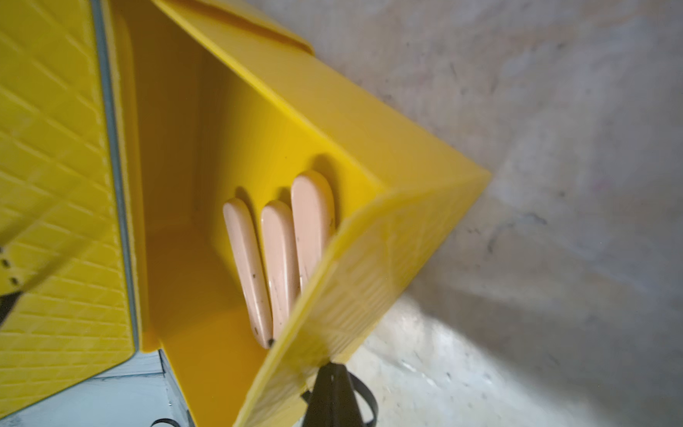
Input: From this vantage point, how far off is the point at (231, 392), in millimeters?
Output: Around 164 millimeters.
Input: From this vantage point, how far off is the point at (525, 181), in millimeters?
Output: Around 76 millimeters.
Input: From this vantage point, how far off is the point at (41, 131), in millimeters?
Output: Around 71 millimeters.
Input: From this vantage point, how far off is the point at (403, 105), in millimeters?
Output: Around 98 millimeters.
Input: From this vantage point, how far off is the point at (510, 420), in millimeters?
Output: Around 88 millimeters.
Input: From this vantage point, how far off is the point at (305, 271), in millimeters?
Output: Around 123 millimeters.
